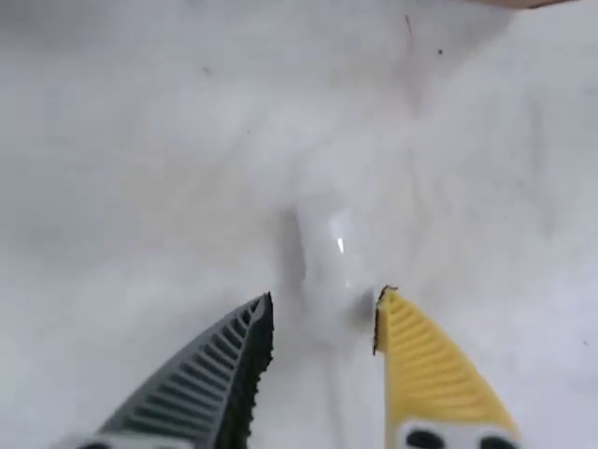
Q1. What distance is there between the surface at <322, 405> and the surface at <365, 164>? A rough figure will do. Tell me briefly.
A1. Estimated: 4 inches.

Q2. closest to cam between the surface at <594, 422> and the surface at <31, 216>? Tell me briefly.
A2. The surface at <31, 216> is closer to the camera.

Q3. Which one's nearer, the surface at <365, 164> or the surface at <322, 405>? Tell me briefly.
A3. The surface at <365, 164>.

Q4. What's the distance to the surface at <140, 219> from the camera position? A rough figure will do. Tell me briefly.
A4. Roughly 5 inches from the viewpoint.

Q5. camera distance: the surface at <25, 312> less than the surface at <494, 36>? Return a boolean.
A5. False

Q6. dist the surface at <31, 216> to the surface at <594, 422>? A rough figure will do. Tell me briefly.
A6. That's roughly 9 inches.

